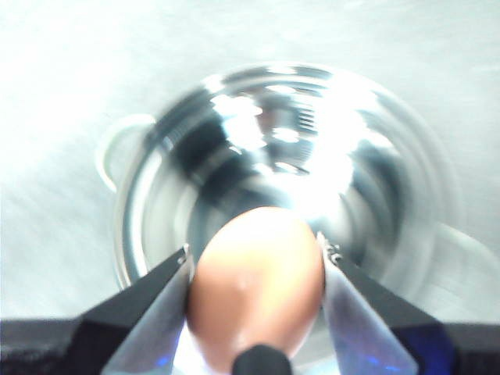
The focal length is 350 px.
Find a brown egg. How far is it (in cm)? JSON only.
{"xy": [255, 291], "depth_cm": 10.5}
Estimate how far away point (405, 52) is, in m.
0.433
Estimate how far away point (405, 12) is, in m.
0.452
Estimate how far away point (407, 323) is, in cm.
8.1
